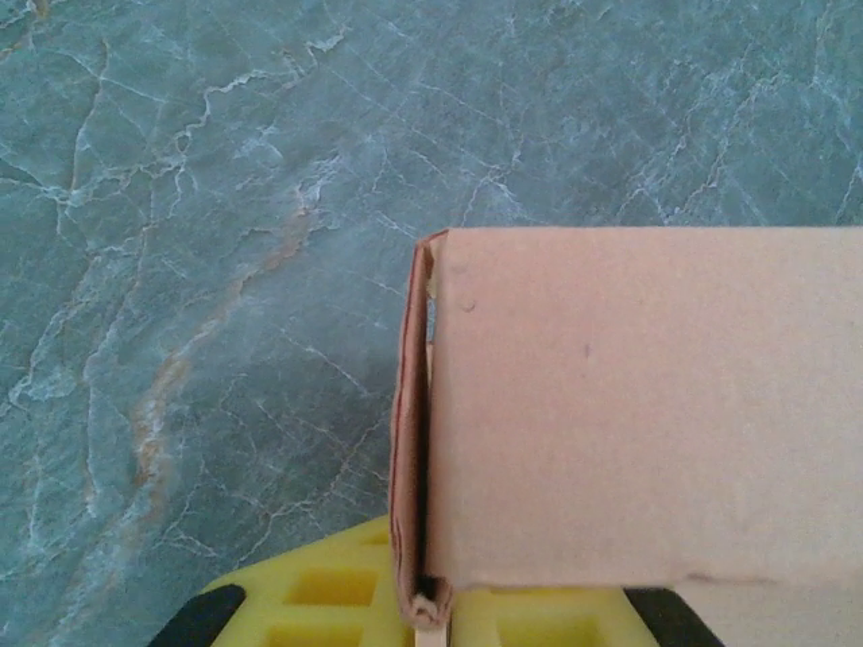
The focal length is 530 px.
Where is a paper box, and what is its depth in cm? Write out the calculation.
Location: (637, 417)
Opposite edges: (626, 229), (626, 584)
Apparent size = 584 - 229 = 355 px
Physical size ≈ 3.9 cm
Distance = focal length * physical size / apparent size = 530 * 3.9 / 355 = 5.8 cm
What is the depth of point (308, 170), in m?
0.154
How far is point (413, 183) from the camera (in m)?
0.164
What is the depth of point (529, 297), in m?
0.061
